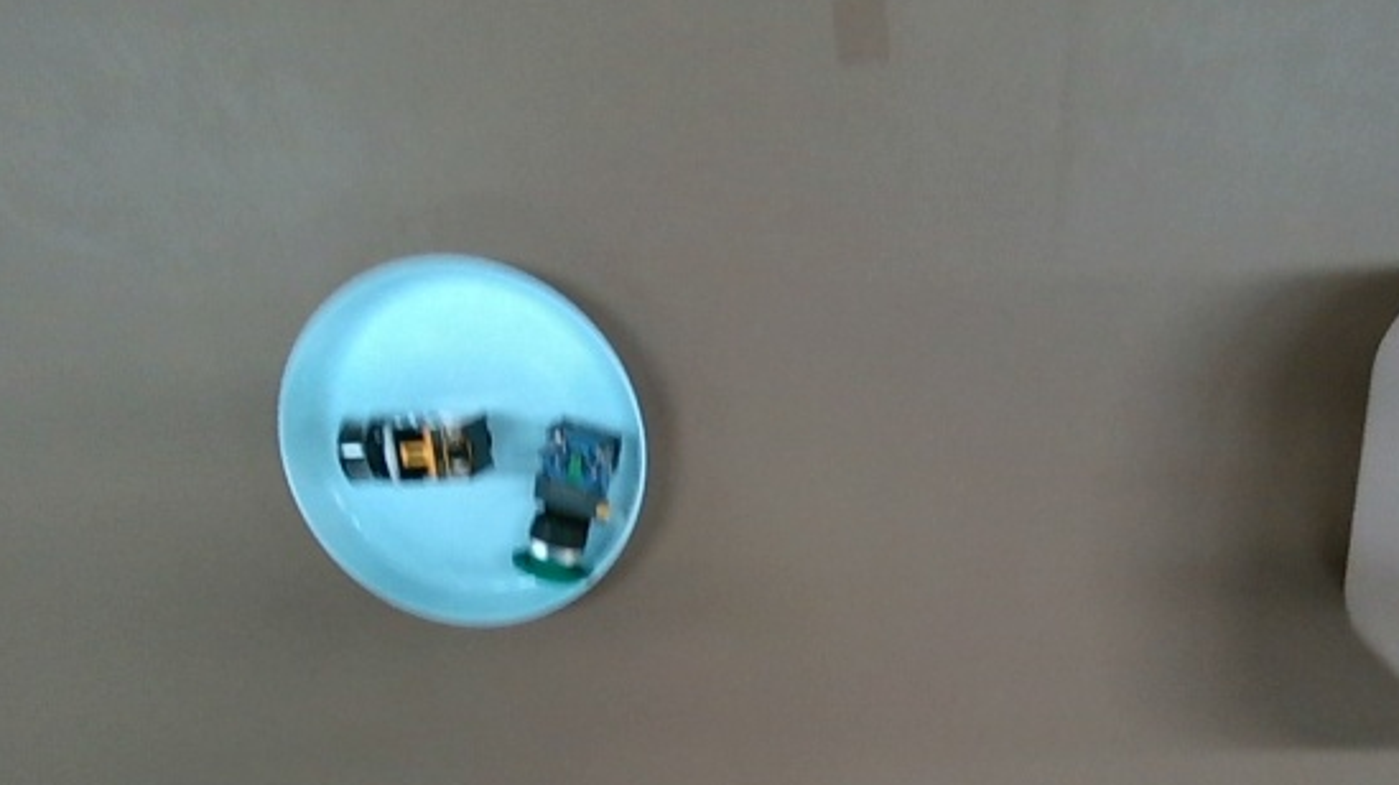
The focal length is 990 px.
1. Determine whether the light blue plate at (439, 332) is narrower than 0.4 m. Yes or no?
Yes
